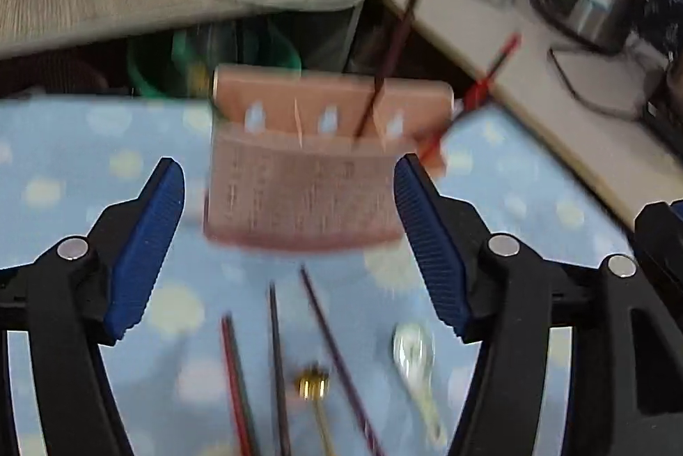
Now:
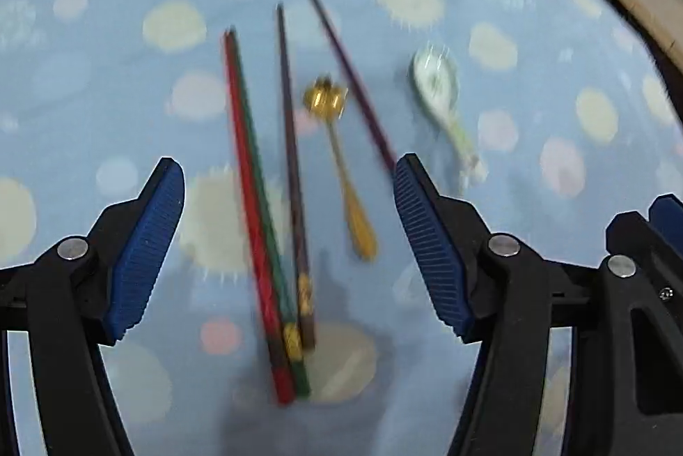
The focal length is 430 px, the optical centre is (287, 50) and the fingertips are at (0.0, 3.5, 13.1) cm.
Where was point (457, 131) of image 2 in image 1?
[427, 401]
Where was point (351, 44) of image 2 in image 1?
[337, 322]
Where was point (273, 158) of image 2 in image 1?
[267, 433]
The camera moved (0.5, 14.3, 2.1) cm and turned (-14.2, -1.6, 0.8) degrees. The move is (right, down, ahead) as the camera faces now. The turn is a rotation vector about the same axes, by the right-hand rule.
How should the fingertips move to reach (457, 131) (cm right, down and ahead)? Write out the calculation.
In image 1: (427, 401)
Lens distortion: too large to triangulate
Depth by eye ≈ 25.5 cm
Right of the camera ≈ 10.9 cm
Down from the camera ≈ 5.1 cm
Offset = (right, down, depth) − fingertips = (10.9, 5.1, 25.5) − (0.0, 3.5, 13.1) = (10.9, 1.6, 12.4) cm
Would the fingertips close on that exact spot? no
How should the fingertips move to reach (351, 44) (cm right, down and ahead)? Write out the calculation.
In image 1: (337, 322)
Lens distortion: too large to triangulate
Depth by eye ≈ 31.6 cm
Right of the camera = (x − centre x) × depth / focal length = (351 − 287) × 31.6 / 430 = 4.7 cm
Down from the camera = (y − centre y) × depth / focal length = (44 − 50) × 31.6 / 430 = -0.4 cm
Offset = (right, down, depth) − fingertips = (4.7, -0.4, 31.6) − (0.0, 3.5, 13.1) = (4.7, -3.9, 18.5) cm
Would the fingertips close on that exact spot? no
